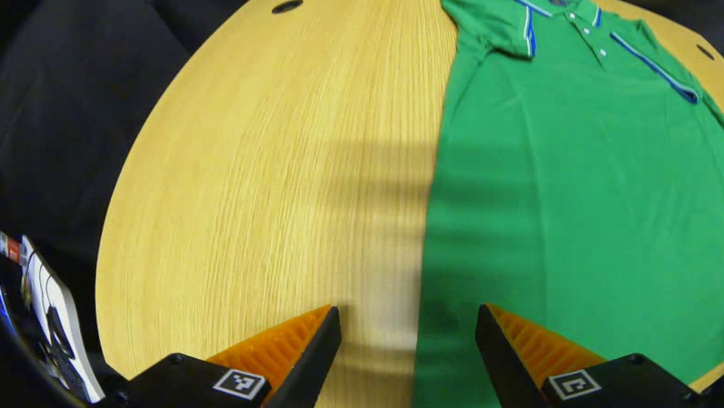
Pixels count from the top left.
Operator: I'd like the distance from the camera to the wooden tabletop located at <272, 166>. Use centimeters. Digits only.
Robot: 22.5
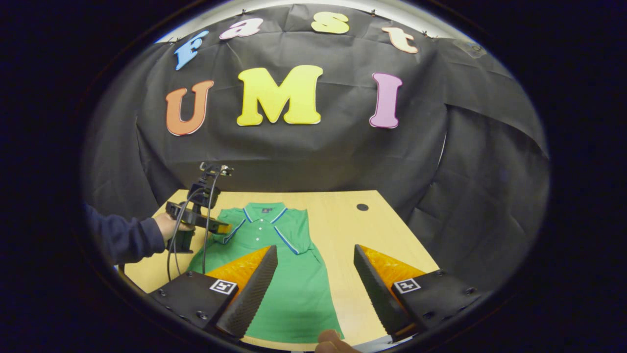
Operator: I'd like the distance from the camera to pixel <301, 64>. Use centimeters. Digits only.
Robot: 47.3
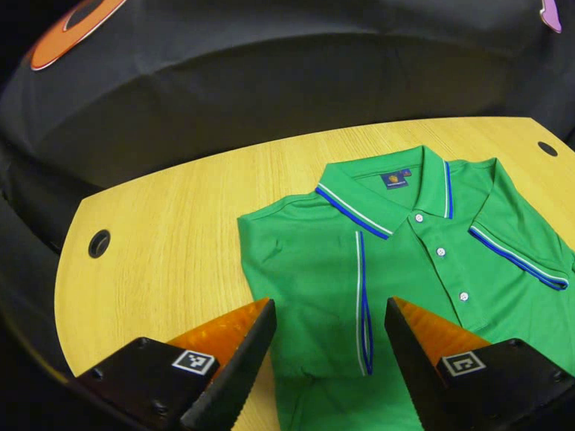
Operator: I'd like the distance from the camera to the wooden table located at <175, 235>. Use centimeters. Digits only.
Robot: 26.8
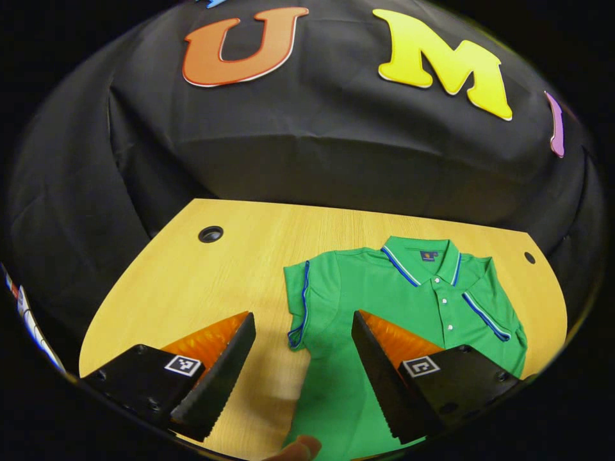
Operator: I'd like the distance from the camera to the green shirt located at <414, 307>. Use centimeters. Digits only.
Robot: 24.5
